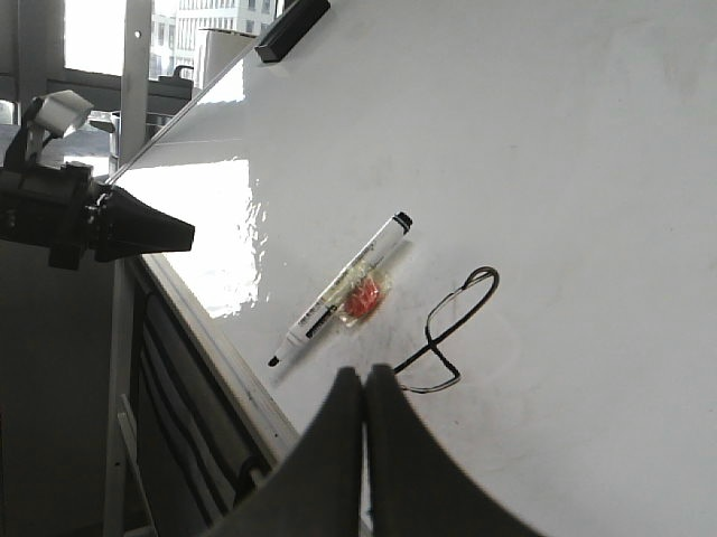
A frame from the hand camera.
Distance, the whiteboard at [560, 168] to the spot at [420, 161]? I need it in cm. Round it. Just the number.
13
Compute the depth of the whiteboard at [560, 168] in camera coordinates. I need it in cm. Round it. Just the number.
36
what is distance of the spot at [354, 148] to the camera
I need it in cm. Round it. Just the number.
53
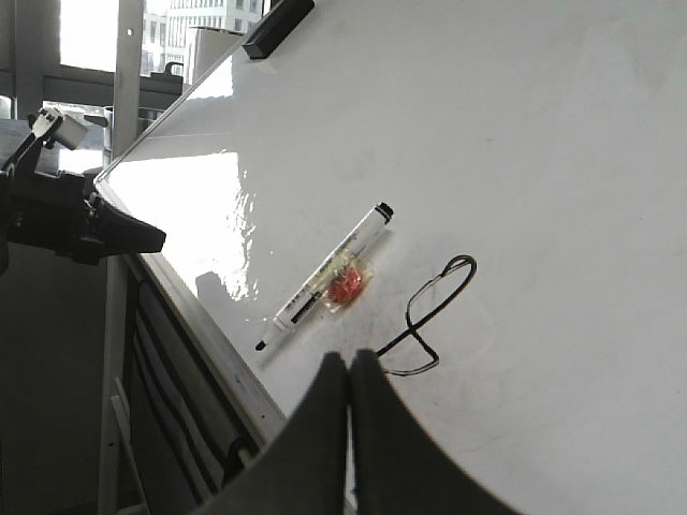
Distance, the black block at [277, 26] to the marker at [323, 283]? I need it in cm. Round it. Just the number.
59
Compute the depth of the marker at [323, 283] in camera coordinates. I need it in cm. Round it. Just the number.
38
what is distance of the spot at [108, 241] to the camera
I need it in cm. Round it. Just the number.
46
